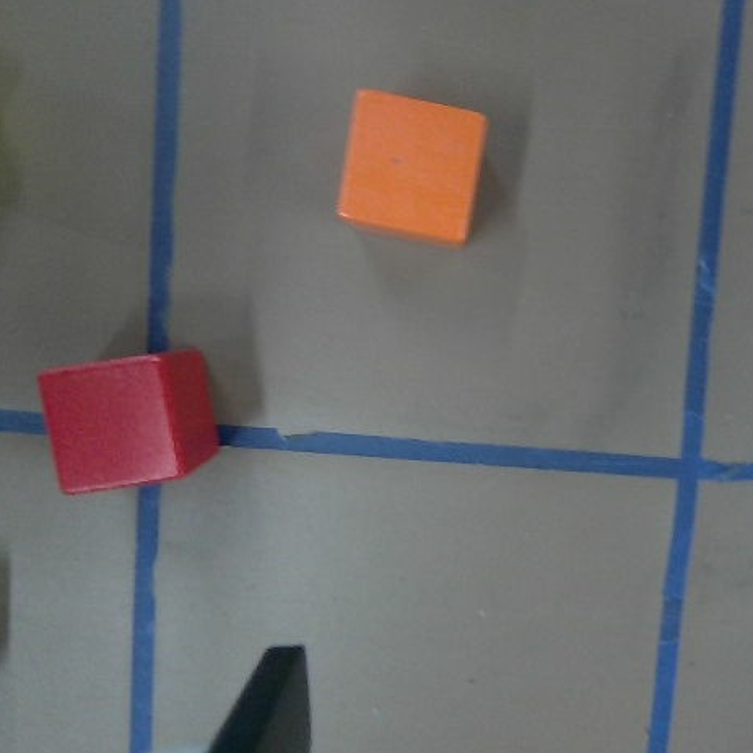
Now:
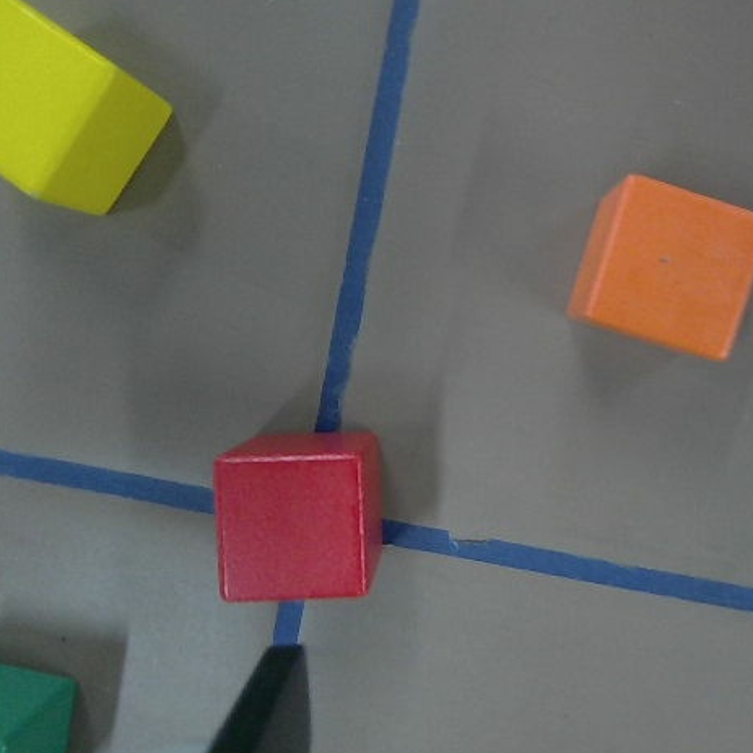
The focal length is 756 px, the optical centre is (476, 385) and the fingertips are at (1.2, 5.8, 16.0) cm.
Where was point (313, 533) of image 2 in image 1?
[132, 428]
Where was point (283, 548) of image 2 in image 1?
[107, 445]
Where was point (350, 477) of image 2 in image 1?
[157, 376]
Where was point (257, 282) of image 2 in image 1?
[77, 228]
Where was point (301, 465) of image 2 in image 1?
[114, 371]
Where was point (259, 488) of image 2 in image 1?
[81, 395]
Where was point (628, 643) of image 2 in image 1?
[447, 509]
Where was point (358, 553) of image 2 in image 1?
[172, 441]
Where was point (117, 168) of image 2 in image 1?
out of view
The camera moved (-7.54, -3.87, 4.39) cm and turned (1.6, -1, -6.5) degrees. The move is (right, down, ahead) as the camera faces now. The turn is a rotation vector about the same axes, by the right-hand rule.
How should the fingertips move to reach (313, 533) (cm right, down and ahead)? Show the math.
In image 1: (132, 428)
Lens distortion: small
Without the rotation = (132, 428) rotated by (-1.6, 1, 6.5) degrees = (144, 410)
Disparity in x = 144 − 313 = -169 px
Pixels from centre = 144 − 476 = -332 px
Depth = (focal length × move right − pixels from centre × move ahead) ÷ disparity = (756 × (-7.54) − (-332) × 4.39) ÷ (-169) = (-5700.24 − (-1457.48)) ÷ (-169) = -4242.76 ÷ (-169) = 25.1 cm
Right of the camera = (x − centre x) × depth ÷ focal length = (313 − 476) × 25.1 ÷ 756 = -5.4 cm
Down from the camera = (y − centre y) × depth ÷ focal length = (533 − 385) × 25.1 ÷ 756 = 4.9 cm
From the fingertips = (right, down, depth) − fingertips = (-5.4, 4.9, 25.1) − (1.2, 5.8, 16.0) = (-6.6, -0.9, 9.1) cm
Is that point where the fingertips would close? no
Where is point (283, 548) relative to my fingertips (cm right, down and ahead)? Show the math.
In image 1: (107, 445)
Lens distortion: small
Without the rotation = (107, 445) rotated by (-1.6, 1, 6.5) degrees = (117, 424)
Disparity in x = 117 − 283 = -166 px
Pixels from centre = 117 − 476 = -359 px
Depth = (focal length × move right − pixels from centre × move ahead) ÷ disparity = (756 × (-7.54) − (-359) × 4.39) ÷ (-166) = (-5700.24 − (-1576.01)) ÷ (-166) = -4124.23 ÷ (-166) = 24.8 cm
Right of the camera = (x − centre x) × depth ÷ focal length = (283 − 476) × 24.8 ÷ 756 = -6.3 cm
Down from the camera = (y − centre y) × depth ÷ focal length = (548 − 385) × 24.8 ÷ 756 = 5.3 cm
From the fingertips = (right, down, depth) − fingertips = (-6.3, 5.3, 24.8) − (1.2, 5.8, 16.0) = (-7.5, -0.5, 8.8) cm
Is that point where the fingertips would close? no
